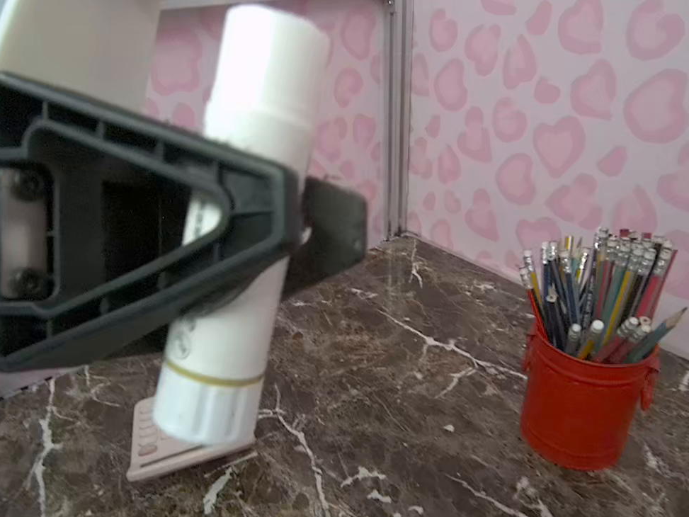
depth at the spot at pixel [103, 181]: 4.7 in.
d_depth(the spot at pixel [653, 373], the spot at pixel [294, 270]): 11.4 in.
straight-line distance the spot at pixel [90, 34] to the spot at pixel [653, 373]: 17.8 in.
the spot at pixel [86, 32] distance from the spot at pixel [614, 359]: 15.9 in.
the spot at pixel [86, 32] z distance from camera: 5.7 in.
